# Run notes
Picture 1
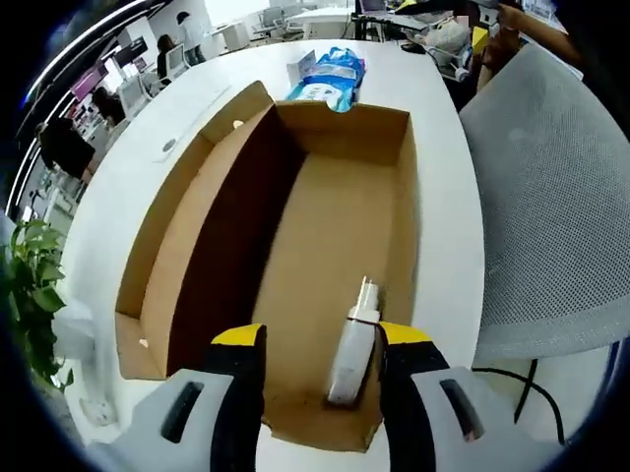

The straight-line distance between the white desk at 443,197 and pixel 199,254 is 27.9 cm.
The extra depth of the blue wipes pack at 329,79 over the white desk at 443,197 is 7.9 cm.
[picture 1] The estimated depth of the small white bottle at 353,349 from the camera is 15.4 cm.
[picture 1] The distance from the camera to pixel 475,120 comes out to 26.3 cm.
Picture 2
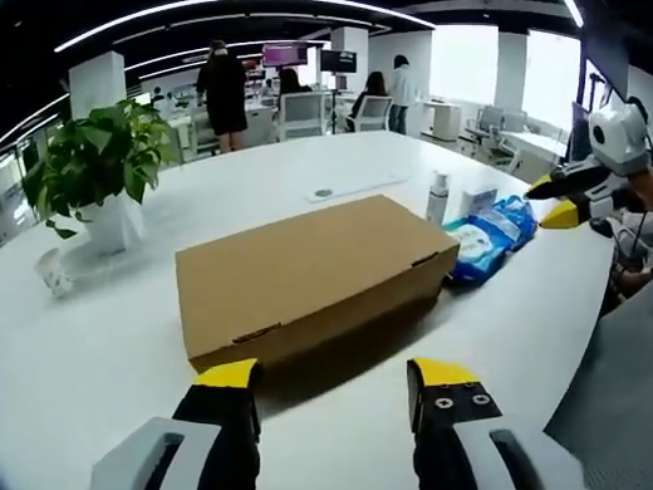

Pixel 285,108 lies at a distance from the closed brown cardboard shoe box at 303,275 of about 253.5 cm.
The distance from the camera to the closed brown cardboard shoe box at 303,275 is 24.4 cm.
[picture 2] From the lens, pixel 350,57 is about 332.7 cm away.
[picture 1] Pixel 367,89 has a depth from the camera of 34.7 cm.
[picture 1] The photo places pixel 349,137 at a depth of 22.5 cm.
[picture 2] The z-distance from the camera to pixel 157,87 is 445.9 cm.
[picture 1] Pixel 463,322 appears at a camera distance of 17.6 cm.
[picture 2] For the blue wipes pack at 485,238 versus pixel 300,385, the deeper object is the blue wipes pack at 485,238.
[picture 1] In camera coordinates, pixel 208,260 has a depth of 15.2 cm.
